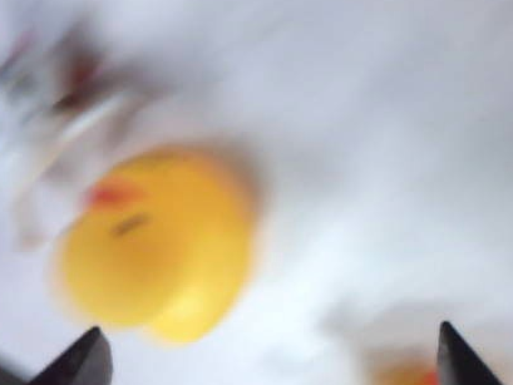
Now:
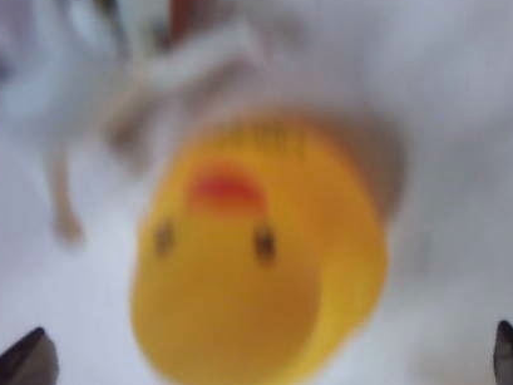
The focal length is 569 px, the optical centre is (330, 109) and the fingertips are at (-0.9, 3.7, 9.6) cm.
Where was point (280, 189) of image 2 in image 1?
[155, 191]
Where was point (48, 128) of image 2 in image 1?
out of view
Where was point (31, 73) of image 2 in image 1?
out of view
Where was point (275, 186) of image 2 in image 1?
[152, 189]
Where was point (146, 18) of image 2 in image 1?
[41, 102]
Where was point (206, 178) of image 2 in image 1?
[102, 191]
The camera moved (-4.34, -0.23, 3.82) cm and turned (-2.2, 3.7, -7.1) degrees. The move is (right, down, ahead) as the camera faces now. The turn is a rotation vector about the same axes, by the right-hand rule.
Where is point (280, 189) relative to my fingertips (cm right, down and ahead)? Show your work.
Match in image 1: (155, 191)
Lens distortion: small
Corrected for the turn = (155, 191) rotated by (2.2, -3.7, 7.1) degrees = (107, 146)
Parallax in x = 107 - 280 = -173 px
Pixels from centre = 107 - 330 = -223 px
Depth = (focal length * move right - pixels from centre * move ahead) / parallax = (569 * (-4.34) - (-223) * 3.82) / (-173) = (-2469.46 - (-851.86)) / (-173) = -1617.6 / (-173) = 9.4 cm
Right of the camera = (x - centre x) * depth / focal length = (280 - 330) * 9.4 / 569 = -0.8 cm
Down from the camera = (y - centre y) * depth / focal length = (189 - 109) * 9.4 / 569 = 1.3 cm
From the fingertips = (right, down, depth) - fingertips = (-0.8, 1.3, 9.4) - (-0.9, 3.7, 9.6) = (0.1, -2.4, -0.2) cm
Between the fingers? no
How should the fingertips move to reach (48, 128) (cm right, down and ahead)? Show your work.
Match in image 1: out of view, so can't triangulate
Depth by eye: about 9.5 cm
Right of the camera = (x - centre x) * depth / focal length = (48 - 330) * 9.5 / 569 = -4.7 cm
Down from the camera = (y - centre y) * depth / focal length = (128 - 109) * 9.5 / 569 = 0.3 cm
From the fingertips = (right, down, depth) - fingertips = (-4.7, 0.3, 9.5) - (-0.9, 3.7, 9.6) = (-3.8, -3.4, -0.1) cm
Between the fingers? no
